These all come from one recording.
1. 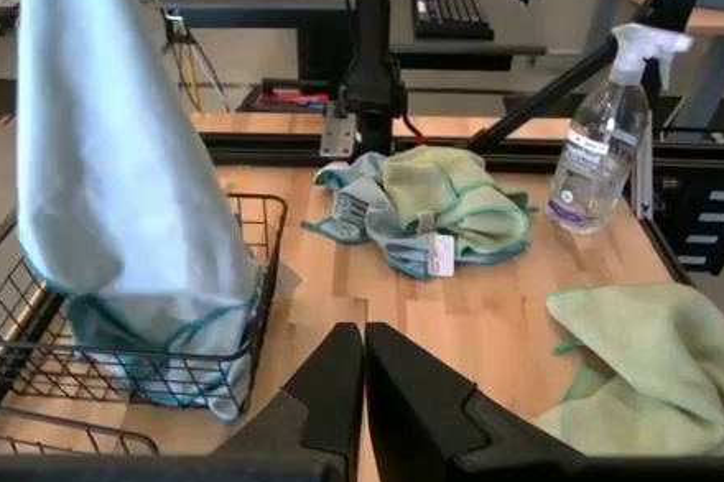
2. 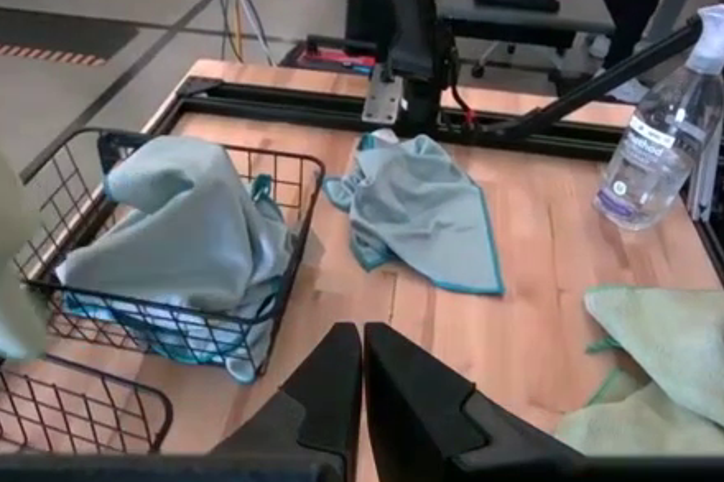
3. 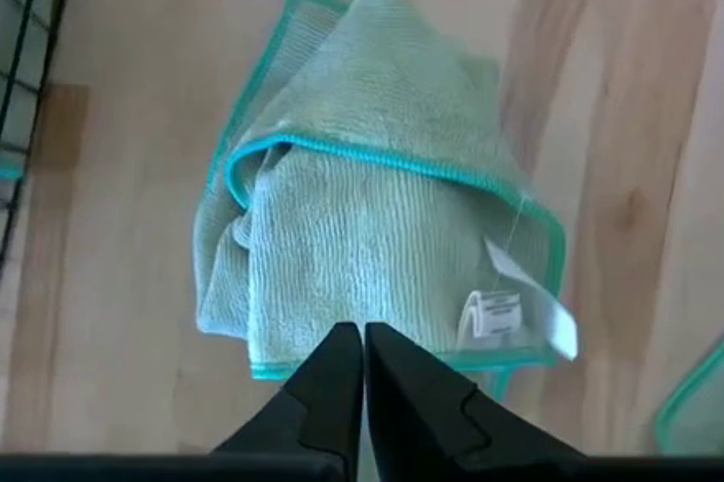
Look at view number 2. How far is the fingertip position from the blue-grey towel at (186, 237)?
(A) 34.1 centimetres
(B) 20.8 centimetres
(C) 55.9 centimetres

A

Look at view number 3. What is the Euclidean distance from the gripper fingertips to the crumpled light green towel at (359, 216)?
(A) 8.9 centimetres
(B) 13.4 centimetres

A

